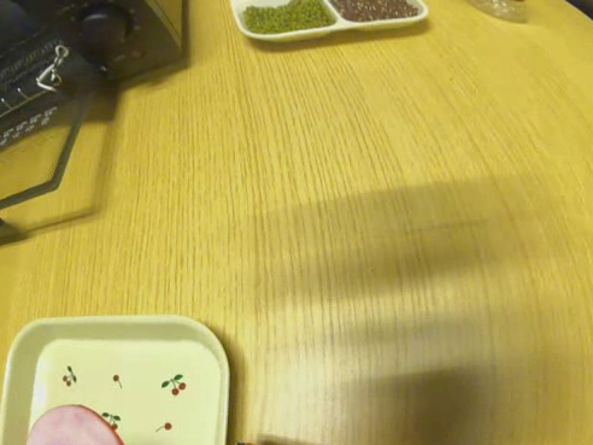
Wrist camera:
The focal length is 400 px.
Relative to the camera, the square white plate seen at column 172, row 419 sits at a depth of 157 mm.
Out of the spot at pixel column 103, row 144 and the wooden table seen at column 395, row 251, closest to the camera is the wooden table seen at column 395, row 251.
Out of the spot at pixel column 65, row 413 and the spot at pixel column 7, row 87, closest to the camera is the spot at pixel column 65, row 413.
In this image, the depth of the spot at pixel column 322, row 252 is roughly 189 mm.
The distance from the spot at pixel column 235, row 368 to the square white plate seen at column 172, row 419 is 43 mm.
Measured from the camera, the closer of the spot at pixel column 235, row 368 and the spot at pixel column 64, row 305 is the spot at pixel column 235, row 368.
The spot at pixel column 411, row 316 is at a depth of 166 mm.
Straight-line distance, the spot at pixel column 322, row 252 to the wooden table seen at column 395, row 251: 36 mm.
